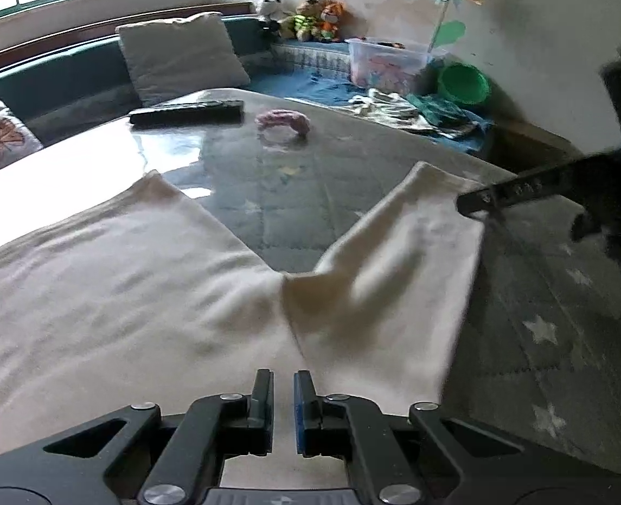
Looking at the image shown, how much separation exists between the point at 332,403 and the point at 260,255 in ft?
0.593

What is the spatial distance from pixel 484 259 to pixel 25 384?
319 mm

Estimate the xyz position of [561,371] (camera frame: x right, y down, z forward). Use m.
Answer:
(0.153, 0.068, 0.201)

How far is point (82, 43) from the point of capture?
159.2 cm

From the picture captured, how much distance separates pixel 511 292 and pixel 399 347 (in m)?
0.108

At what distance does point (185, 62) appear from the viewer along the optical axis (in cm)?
172.3

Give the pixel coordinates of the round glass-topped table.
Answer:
(292, 183)

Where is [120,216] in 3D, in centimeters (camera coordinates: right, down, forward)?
(-15.8, -3.2, 30.9)

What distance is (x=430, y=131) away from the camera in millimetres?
1391

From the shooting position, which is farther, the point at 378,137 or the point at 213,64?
the point at 213,64

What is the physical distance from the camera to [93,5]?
74.41 inches

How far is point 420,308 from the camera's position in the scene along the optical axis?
0.767 ft

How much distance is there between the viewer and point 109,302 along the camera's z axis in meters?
0.226

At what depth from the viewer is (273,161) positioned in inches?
15.88

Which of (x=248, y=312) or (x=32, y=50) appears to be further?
(x=32, y=50)

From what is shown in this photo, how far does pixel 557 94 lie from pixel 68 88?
2140 millimetres

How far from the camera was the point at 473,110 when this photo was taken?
1614 mm

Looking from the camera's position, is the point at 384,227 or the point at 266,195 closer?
the point at 384,227
